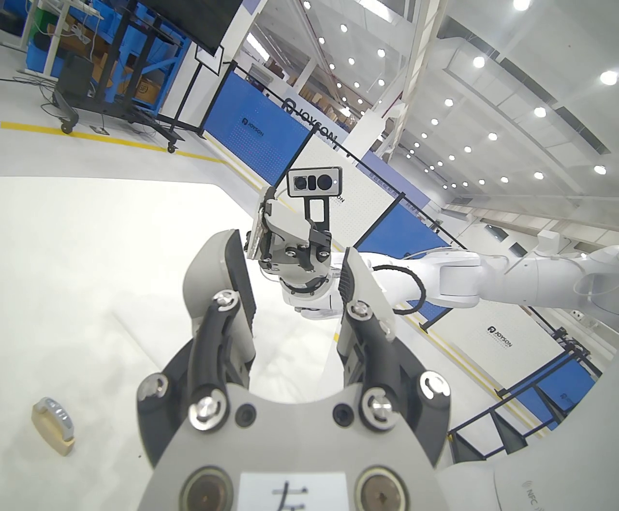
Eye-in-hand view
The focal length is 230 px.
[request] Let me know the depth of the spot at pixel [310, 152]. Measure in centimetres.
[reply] Roughly 306.2 cm from the viewpoint.
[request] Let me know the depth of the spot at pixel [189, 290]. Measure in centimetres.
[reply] The depth is 9.9 cm.
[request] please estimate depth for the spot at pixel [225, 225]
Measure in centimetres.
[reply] Depth: 62.8 cm.
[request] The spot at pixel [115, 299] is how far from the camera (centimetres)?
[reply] It's 30.1 cm away.
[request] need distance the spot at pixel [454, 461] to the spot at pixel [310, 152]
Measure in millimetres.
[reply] About 3390 mm, straight-line.
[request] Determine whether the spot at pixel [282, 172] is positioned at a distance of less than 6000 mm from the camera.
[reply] Yes
